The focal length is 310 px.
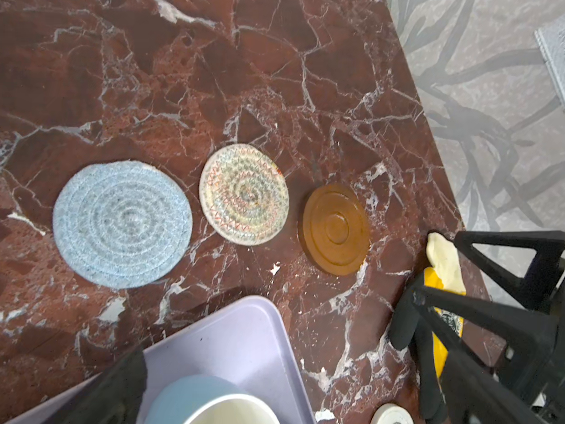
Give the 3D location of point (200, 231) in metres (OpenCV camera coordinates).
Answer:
(-0.082, 0.018, 0.314)

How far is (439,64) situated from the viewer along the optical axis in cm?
59.2

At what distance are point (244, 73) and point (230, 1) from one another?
0.09 m

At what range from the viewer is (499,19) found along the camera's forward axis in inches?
19.54

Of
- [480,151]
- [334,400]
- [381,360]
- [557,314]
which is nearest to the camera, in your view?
[557,314]

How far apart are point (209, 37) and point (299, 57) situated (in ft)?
0.43

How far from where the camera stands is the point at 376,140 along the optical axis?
1.571 feet

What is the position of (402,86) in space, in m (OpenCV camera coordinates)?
(0.220, -0.215, 0.544)

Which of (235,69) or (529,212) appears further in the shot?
(529,212)

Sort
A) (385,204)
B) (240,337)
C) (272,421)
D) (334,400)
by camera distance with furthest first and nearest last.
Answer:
(385,204) > (334,400) > (240,337) > (272,421)

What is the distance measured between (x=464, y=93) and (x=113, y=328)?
655 millimetres

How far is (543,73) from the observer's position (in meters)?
0.47

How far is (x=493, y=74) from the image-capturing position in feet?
1.73

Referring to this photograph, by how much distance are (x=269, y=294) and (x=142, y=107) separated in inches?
8.75

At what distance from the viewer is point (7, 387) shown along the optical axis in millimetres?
228

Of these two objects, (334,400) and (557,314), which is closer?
(557,314)

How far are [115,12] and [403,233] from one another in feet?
1.48

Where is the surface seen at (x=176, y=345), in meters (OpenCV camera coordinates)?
(-0.093, 0.110, 0.283)

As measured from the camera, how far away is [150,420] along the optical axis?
0.24 m

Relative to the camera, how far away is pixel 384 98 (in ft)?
1.67

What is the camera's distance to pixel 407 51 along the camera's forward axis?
63.7 cm

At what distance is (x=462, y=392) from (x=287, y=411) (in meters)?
0.28
